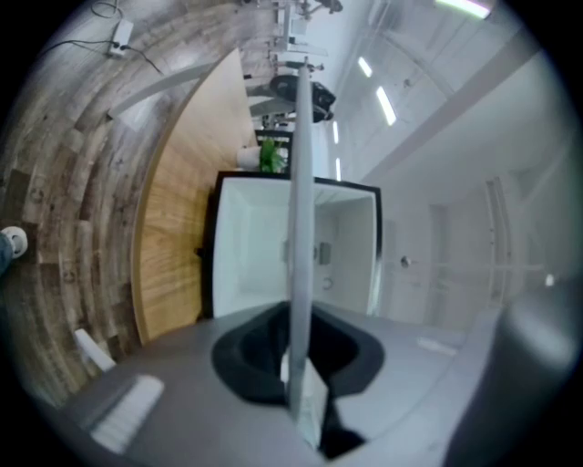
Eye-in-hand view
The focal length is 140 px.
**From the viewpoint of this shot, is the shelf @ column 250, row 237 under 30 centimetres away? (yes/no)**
no

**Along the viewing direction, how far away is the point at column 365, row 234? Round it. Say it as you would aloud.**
thirty-six centimetres

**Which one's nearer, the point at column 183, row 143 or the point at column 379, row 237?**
the point at column 183, row 143

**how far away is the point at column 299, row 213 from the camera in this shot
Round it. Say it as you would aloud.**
eight centimetres

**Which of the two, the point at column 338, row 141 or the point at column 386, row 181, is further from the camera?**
the point at column 338, row 141

